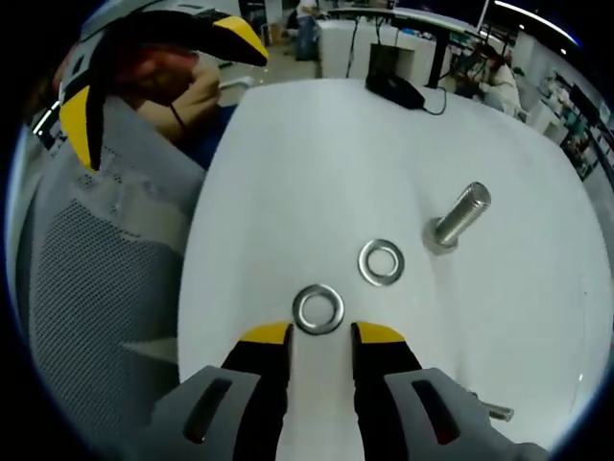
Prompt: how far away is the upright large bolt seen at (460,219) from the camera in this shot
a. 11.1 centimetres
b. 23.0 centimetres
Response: a

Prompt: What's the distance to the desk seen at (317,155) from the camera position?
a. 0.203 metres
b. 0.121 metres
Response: a

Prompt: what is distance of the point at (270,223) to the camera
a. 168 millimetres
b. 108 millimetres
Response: a

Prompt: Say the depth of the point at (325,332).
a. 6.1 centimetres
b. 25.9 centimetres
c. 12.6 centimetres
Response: c

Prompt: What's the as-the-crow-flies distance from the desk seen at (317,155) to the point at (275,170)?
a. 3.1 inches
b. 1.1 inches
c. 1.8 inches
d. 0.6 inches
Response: c

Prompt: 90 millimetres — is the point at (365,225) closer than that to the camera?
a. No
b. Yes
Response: a

